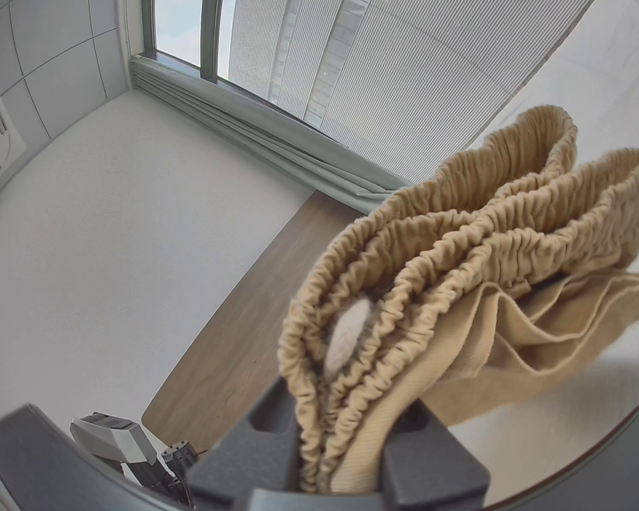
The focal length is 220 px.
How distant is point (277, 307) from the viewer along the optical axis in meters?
0.977

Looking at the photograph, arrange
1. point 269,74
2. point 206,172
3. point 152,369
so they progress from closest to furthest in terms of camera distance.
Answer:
point 152,369 → point 269,74 → point 206,172

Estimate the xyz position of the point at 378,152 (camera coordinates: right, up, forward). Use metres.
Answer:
(0.302, 0.535, 1.063)

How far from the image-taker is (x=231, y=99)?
1078 millimetres

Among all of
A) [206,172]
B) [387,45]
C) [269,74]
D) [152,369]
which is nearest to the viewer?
[387,45]

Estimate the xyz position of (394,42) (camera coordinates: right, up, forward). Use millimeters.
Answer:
(295, 860, 639)

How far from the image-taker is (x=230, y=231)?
1.109m

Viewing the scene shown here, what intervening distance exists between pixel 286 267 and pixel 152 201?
84.7cm

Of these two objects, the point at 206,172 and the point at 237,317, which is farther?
the point at 206,172

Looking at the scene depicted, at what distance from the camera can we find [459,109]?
0.704 meters

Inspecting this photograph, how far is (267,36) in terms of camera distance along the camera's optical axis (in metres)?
0.853

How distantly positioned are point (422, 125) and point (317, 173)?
1.929 feet

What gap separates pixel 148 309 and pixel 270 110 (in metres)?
1.154

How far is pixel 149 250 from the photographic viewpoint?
0.962 meters

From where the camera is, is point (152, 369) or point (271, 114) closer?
point (152, 369)

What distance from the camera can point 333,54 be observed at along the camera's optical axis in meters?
0.795

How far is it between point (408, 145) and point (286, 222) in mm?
749

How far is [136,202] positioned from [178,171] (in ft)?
1.030

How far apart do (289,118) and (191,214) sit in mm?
726

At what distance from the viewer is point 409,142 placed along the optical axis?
3.074 feet

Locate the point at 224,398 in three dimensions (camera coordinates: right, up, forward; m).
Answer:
(-0.374, -0.560, 0.773)

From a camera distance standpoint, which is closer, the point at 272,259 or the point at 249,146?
the point at 272,259

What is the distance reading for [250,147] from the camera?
123.0cm
